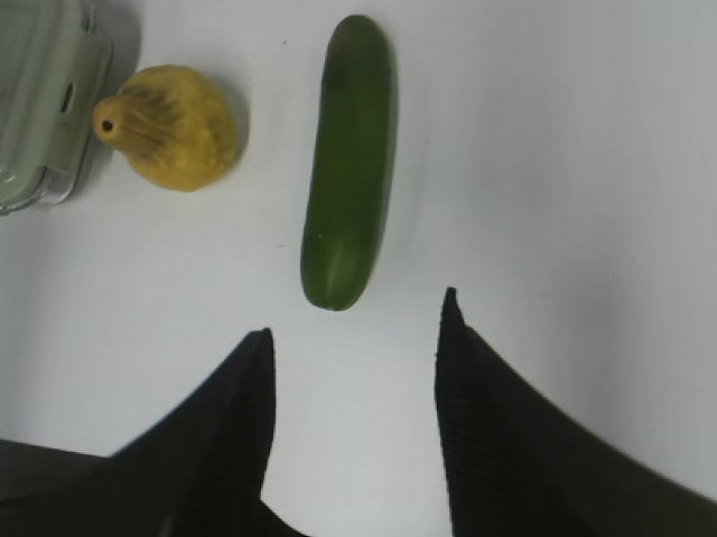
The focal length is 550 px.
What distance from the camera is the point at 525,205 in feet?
1.06

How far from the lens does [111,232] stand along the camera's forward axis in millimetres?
360

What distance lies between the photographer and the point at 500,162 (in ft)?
1.08

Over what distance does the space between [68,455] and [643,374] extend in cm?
34.2

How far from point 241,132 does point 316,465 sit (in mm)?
211

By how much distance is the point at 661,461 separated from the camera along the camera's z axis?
294 millimetres

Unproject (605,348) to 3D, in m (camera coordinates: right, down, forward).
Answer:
(0.135, 0.056, 0.306)

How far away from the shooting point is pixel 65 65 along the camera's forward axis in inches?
12.40

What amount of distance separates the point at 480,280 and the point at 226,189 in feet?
0.55

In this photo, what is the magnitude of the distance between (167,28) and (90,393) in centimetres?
24.5

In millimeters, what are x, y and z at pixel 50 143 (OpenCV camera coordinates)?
(-173, -58, 309)

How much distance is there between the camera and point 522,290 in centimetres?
31.7

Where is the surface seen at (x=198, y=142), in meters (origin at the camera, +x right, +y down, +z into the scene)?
(-0.091, -0.059, 0.308)

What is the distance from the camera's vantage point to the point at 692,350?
0.30 metres

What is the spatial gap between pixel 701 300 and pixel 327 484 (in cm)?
23.2

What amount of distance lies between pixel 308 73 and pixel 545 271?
192 millimetres

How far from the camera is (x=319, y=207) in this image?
30.3cm

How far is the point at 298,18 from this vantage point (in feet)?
1.19
